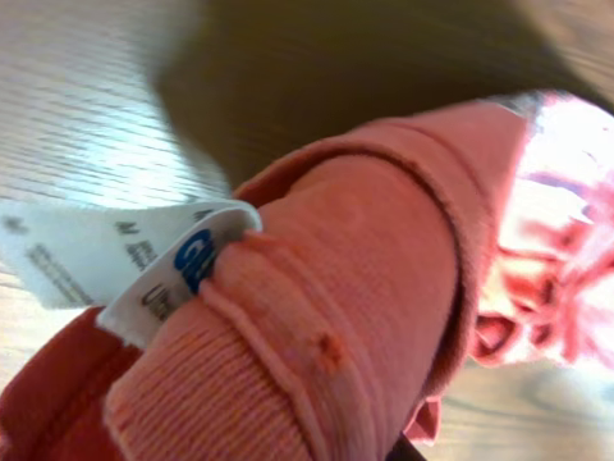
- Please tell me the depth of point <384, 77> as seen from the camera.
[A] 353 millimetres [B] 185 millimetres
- B
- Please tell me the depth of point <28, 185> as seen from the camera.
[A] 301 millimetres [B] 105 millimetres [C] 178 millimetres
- C
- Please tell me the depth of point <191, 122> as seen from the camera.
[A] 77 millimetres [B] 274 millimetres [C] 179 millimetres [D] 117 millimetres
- C
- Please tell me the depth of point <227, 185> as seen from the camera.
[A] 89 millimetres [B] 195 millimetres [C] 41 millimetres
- B
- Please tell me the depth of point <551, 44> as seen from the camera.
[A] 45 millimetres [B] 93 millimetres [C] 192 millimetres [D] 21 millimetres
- C
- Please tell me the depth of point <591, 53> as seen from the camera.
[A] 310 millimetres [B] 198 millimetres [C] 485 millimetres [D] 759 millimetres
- B
